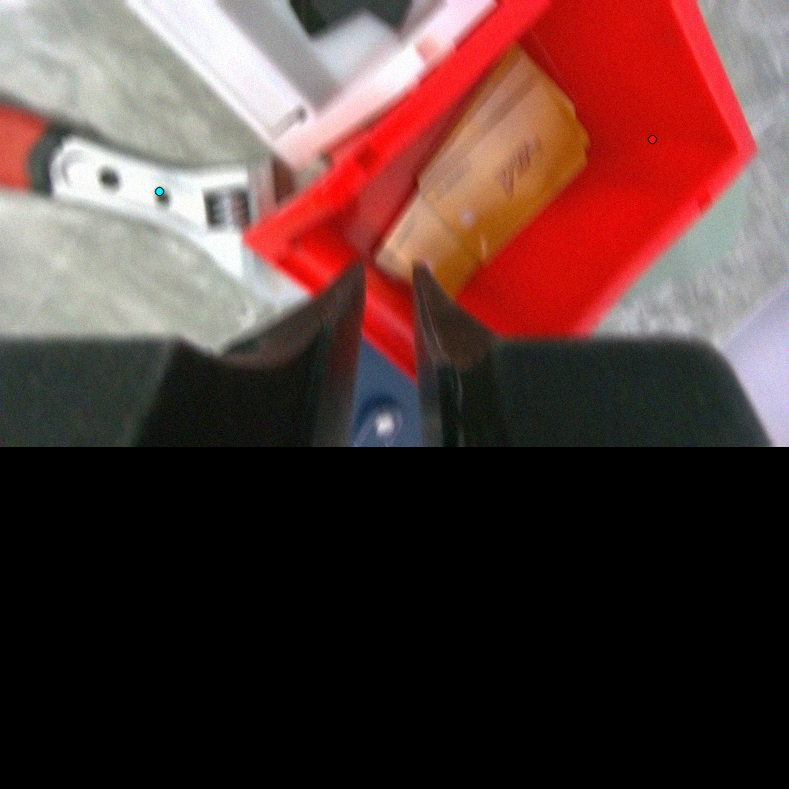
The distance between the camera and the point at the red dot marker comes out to one hundred ninety-four millimetres.
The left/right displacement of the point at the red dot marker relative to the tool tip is one hundred twenty-seven millimetres to the right.
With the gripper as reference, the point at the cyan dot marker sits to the left.
